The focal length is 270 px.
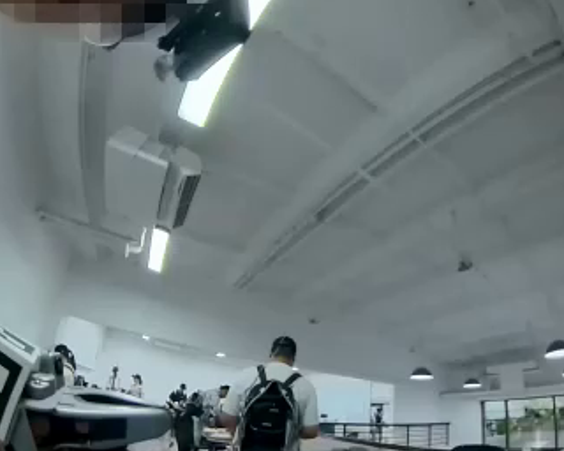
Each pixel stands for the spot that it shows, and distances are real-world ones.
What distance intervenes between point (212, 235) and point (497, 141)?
12.126 feet

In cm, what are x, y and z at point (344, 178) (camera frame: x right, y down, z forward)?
(58.7, -46.7, 260.7)

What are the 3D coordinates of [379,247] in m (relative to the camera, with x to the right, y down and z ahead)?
(1.386, 0.274, 3.661)

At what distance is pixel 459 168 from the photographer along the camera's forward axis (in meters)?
2.405

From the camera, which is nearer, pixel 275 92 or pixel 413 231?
pixel 275 92

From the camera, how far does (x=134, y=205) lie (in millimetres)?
2582

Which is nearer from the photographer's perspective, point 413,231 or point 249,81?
point 249,81

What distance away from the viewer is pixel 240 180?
3097mm

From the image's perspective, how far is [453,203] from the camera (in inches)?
107.86

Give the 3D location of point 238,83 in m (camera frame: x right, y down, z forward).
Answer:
(-0.373, -1.147, 2.221)

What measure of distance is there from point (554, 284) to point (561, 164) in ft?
9.297

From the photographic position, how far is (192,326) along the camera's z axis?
188.65 inches

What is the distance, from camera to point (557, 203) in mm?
2161

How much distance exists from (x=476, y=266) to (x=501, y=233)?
2.825 feet

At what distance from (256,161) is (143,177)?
107.3 cm

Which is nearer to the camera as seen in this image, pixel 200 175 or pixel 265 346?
pixel 200 175

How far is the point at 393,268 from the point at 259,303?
2777 mm

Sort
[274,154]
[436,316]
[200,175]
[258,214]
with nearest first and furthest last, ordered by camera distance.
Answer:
1. [200,175]
2. [274,154]
3. [258,214]
4. [436,316]

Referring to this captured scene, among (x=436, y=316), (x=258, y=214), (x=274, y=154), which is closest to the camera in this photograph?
(x=274, y=154)

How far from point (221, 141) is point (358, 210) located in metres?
1.704

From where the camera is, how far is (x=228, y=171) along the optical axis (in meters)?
3.024

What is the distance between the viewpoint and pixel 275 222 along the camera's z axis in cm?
346.3

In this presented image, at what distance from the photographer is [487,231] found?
2865 mm
